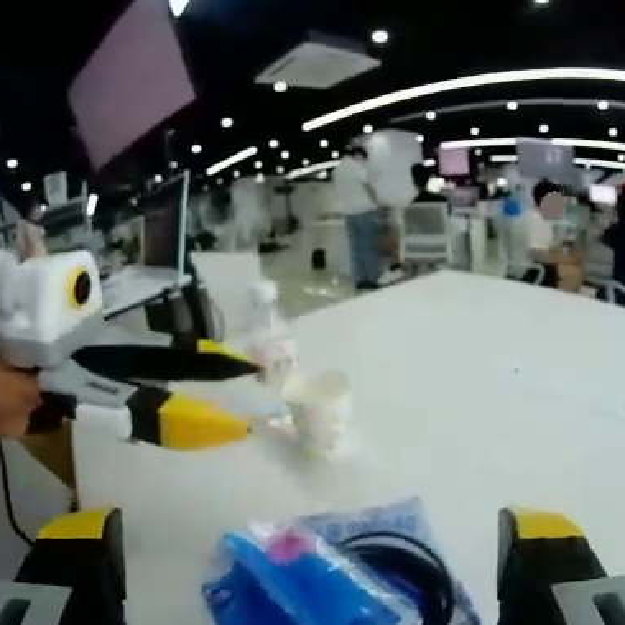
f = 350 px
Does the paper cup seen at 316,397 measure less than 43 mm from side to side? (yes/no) no
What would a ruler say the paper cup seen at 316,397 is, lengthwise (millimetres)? 87 mm
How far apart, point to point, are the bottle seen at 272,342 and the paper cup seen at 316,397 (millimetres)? 82 mm
